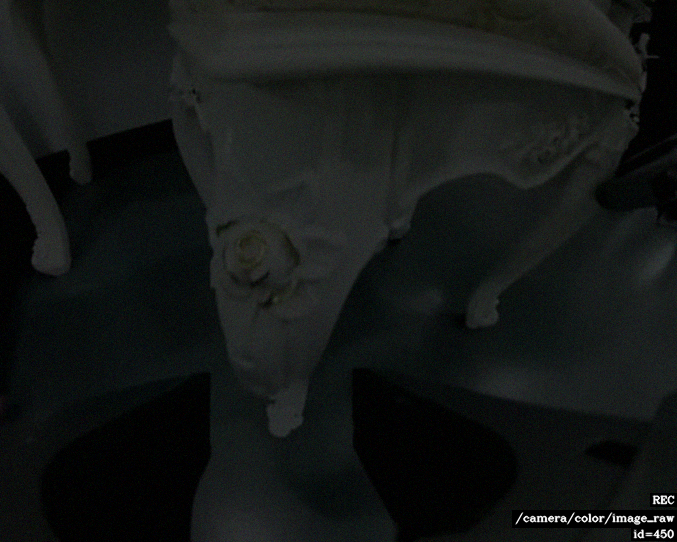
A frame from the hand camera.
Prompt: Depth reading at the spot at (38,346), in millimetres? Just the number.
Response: 265

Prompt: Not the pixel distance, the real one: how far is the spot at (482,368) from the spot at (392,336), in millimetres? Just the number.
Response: 145

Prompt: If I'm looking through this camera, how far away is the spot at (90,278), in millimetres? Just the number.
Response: 339

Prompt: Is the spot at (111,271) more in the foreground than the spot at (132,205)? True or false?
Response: true

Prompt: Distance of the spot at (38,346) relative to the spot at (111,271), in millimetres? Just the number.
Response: 163

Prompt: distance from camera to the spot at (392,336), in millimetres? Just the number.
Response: 405

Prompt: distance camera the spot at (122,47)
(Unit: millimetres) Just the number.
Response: 309

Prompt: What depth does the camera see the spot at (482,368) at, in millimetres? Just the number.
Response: 406

